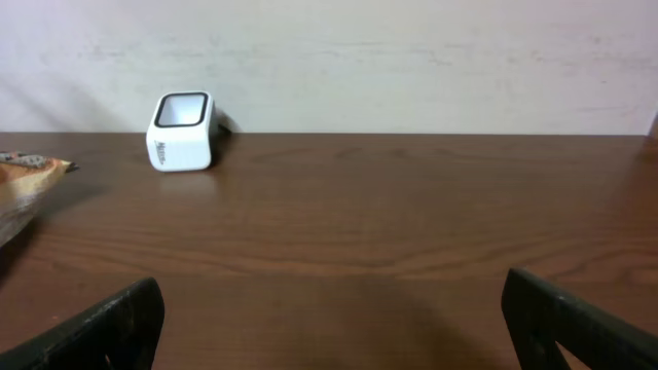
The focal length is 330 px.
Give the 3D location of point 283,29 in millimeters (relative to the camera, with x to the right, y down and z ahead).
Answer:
(-67, -242, 520)

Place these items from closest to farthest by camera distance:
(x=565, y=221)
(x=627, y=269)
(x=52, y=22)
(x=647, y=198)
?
1. (x=627, y=269)
2. (x=565, y=221)
3. (x=647, y=198)
4. (x=52, y=22)

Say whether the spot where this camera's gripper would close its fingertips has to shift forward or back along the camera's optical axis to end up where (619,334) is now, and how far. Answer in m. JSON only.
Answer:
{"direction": "back", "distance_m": 0.034}

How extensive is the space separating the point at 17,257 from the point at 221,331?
0.25 metres

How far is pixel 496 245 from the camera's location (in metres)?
0.35

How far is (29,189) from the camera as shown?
35.6cm

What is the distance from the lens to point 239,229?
379 mm

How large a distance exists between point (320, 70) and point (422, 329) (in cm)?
42.3

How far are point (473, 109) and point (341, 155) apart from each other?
0.811ft

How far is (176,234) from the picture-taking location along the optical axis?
14.62 inches

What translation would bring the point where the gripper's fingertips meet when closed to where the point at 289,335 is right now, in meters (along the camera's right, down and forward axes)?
(-0.029, 0.086, 0.171)

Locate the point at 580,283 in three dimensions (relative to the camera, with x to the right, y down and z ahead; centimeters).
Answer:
(23.6, 9.2, 30.7)

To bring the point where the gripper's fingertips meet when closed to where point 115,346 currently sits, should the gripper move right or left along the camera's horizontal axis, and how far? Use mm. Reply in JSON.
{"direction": "left", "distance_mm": 46}

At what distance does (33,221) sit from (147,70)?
0.29 m

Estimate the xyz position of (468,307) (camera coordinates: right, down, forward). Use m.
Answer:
(0.123, 0.107, 0.286)

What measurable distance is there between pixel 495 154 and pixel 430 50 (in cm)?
19.5

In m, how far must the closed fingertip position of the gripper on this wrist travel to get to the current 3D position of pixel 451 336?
0.21

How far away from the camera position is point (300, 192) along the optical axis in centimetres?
44.3

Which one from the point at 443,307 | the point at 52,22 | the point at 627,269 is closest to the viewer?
the point at 443,307

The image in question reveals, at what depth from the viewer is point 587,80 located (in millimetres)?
541

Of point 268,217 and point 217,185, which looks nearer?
point 268,217

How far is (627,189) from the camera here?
17.34 inches

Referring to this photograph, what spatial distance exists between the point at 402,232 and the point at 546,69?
398 millimetres

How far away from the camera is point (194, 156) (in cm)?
47.6

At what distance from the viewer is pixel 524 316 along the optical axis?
85mm

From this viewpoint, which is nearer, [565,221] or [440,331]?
[440,331]
